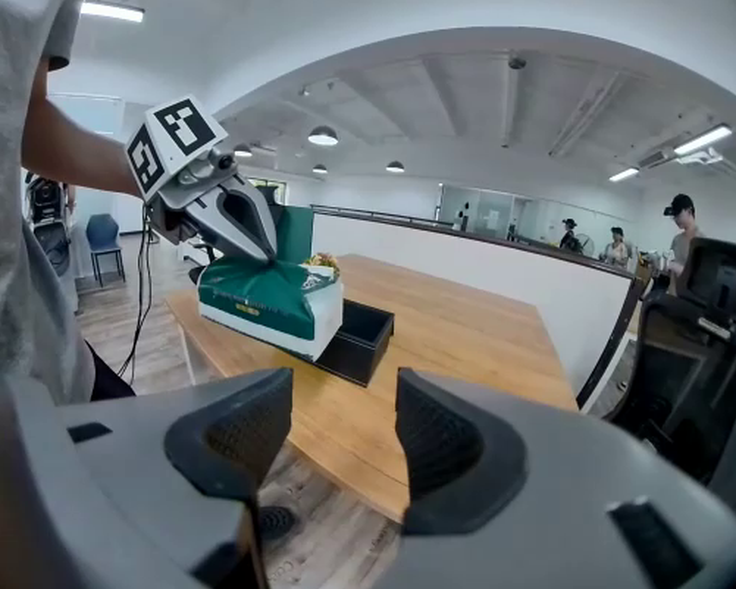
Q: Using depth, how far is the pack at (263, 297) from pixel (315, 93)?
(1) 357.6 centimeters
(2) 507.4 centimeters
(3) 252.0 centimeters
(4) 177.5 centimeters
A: (2) 507.4 centimeters
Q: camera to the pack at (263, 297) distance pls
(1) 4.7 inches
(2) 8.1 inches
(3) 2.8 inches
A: (2) 8.1 inches
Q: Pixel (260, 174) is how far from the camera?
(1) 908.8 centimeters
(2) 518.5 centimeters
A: (2) 518.5 centimeters
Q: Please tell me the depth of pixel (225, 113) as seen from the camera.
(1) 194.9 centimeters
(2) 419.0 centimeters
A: (1) 194.9 centimeters
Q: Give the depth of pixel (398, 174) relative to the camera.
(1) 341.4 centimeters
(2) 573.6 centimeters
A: (2) 573.6 centimeters
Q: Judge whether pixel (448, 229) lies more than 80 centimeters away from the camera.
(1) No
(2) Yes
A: (2) Yes
